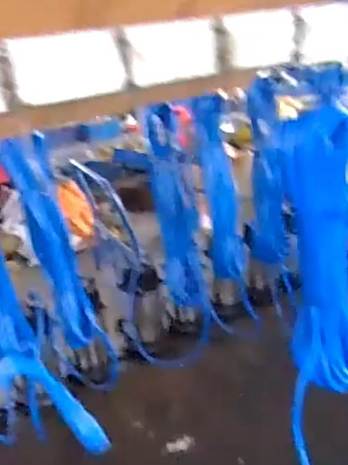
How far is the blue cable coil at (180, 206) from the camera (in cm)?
94.7
